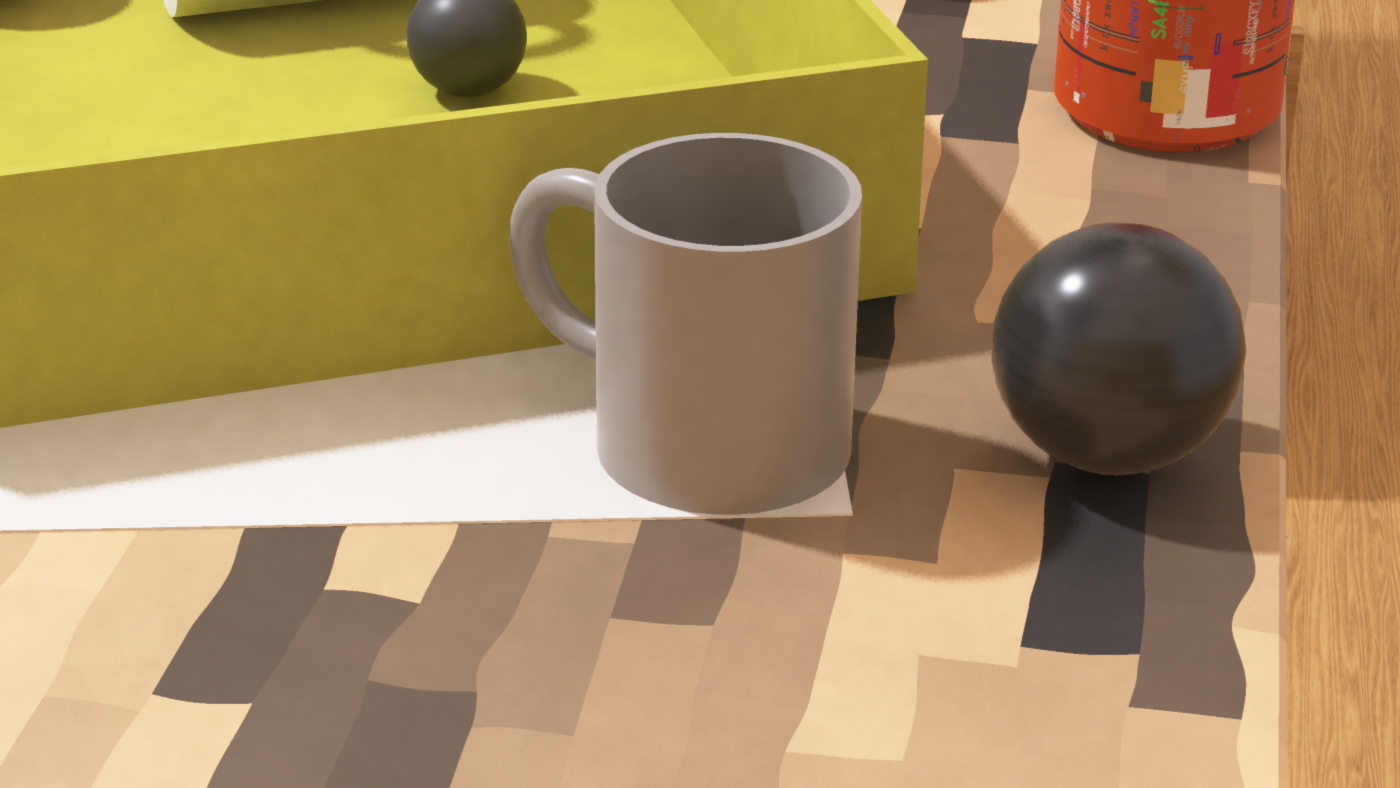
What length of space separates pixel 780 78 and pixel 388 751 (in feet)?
0.798

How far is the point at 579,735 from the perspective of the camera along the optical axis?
27.00 inches

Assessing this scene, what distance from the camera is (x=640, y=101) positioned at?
814 mm

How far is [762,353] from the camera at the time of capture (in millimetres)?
744

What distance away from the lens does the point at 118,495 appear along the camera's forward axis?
30.41 inches

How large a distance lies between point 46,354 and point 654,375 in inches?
6.71

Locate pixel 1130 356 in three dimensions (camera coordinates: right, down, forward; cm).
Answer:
(10.9, -0.9, 74.6)

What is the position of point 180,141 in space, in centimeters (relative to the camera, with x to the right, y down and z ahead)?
(-16.8, -8.2, 95.2)

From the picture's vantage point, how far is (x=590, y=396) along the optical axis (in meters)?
0.819

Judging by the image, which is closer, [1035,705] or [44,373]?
[1035,705]

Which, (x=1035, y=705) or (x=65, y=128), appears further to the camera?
(x=65, y=128)

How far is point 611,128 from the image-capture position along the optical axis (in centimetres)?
81.6

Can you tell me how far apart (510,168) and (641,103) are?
4.0cm

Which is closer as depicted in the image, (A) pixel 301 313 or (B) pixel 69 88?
(A) pixel 301 313

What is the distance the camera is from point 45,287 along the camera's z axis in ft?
2.577

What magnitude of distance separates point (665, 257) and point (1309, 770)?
1.268 meters

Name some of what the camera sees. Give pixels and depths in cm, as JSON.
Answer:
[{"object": "mug", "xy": [711, 322], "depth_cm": 73.9}]

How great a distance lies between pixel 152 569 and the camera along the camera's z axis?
0.744 metres
